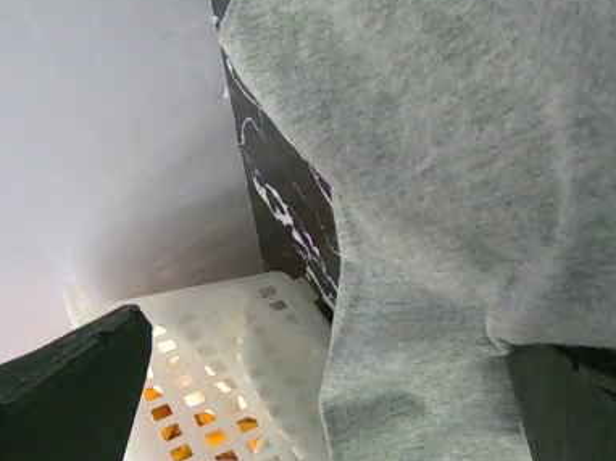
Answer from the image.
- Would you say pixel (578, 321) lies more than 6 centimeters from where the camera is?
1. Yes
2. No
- 1.
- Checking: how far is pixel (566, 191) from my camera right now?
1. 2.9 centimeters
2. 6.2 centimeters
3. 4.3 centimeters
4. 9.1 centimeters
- 4.
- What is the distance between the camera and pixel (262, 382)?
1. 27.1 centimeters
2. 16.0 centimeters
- 1.
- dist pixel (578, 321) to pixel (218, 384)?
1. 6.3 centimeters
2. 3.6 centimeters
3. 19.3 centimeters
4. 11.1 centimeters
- 3.
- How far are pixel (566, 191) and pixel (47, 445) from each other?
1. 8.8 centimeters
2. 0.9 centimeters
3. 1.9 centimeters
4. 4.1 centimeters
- 1.
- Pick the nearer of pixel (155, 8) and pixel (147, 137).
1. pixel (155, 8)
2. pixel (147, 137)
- 1.
